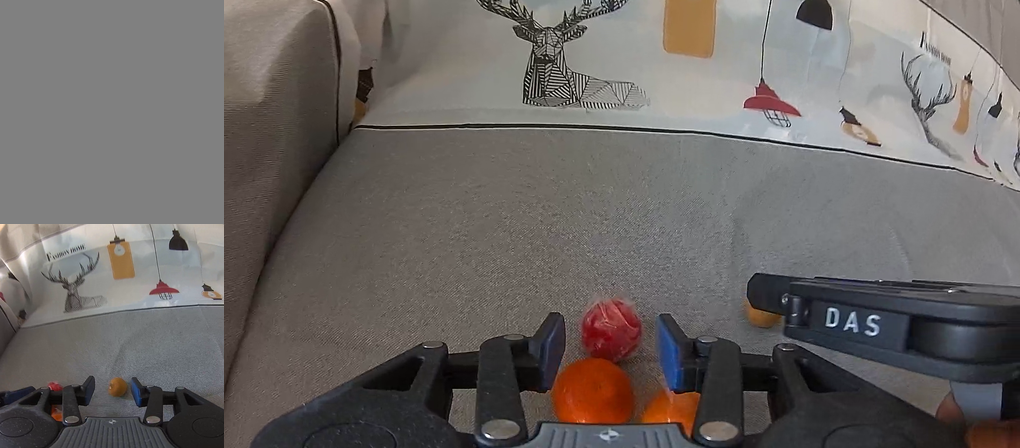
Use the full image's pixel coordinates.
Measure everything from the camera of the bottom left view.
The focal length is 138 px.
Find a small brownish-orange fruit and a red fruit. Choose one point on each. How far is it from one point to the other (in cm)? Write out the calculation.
Small brownish-orange fruit: at (117, 387), depth ≈ 18.4 cm
Red fruit: at (55, 386), depth ≈ 19.0 cm
Difference across the image ≈ 9.4 cm
Depth difference = 19.0 − 18.4 = 0.6 cm
Total distance = √(difference across the image² + depth difference²) = √(9.4² + 0.6²) = 9.4 cm
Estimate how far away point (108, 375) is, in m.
0.217
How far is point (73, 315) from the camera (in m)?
0.342
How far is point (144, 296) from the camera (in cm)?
32.5
